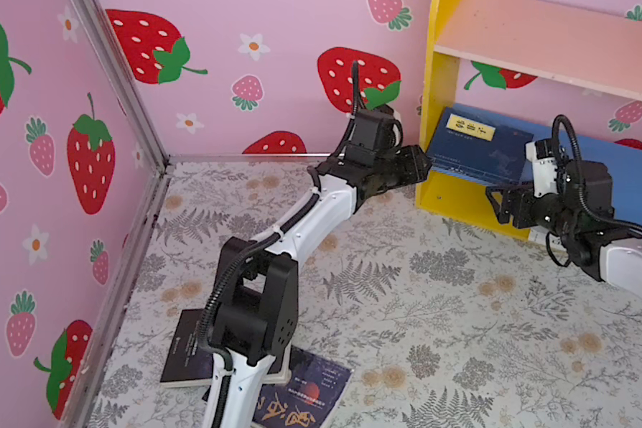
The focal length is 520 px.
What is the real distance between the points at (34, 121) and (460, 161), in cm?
72.6
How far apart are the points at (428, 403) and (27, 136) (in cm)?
77.3
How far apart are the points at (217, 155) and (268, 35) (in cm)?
37.0
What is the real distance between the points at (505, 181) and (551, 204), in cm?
16.0
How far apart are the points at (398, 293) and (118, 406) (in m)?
0.518
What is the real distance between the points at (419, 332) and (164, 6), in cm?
77.5
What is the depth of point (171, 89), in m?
1.122
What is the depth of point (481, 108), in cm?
116.3
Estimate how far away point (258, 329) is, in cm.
60.3
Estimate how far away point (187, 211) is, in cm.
114.8
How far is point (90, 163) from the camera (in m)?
1.000
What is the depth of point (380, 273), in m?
1.046
